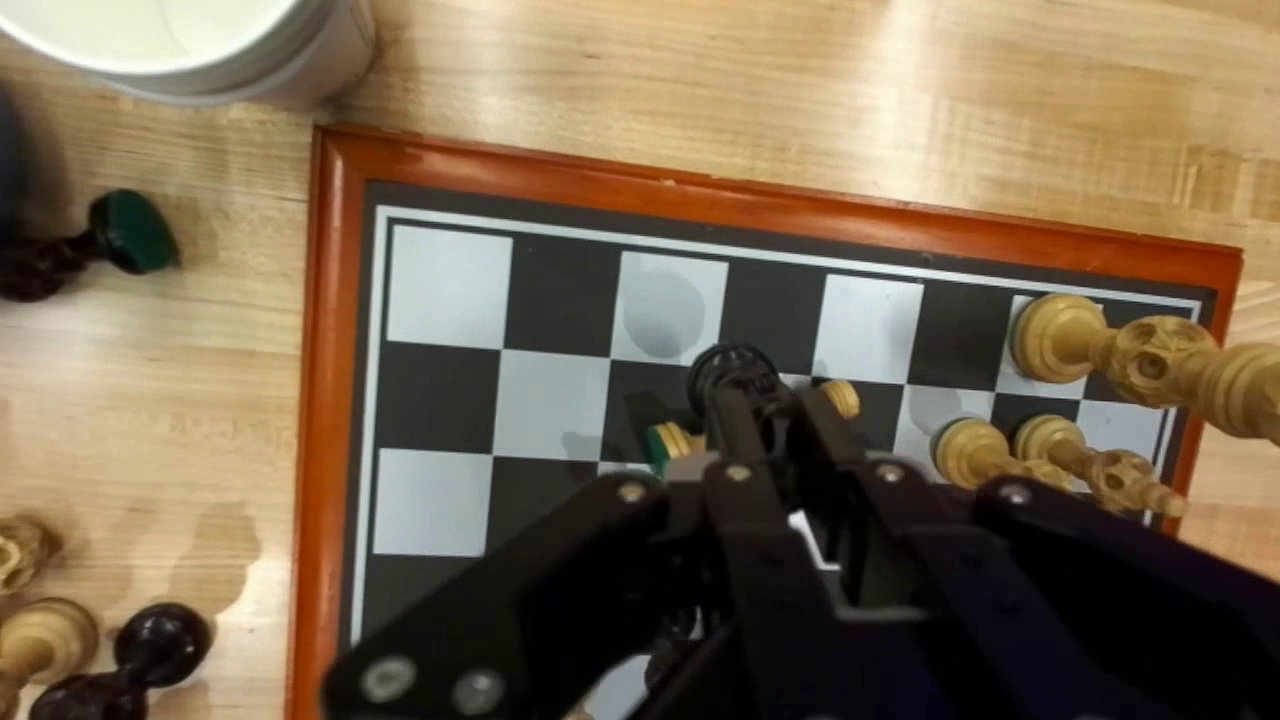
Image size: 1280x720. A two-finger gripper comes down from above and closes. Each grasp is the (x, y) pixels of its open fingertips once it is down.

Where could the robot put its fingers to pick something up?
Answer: [[96, 149], [189, 311]]

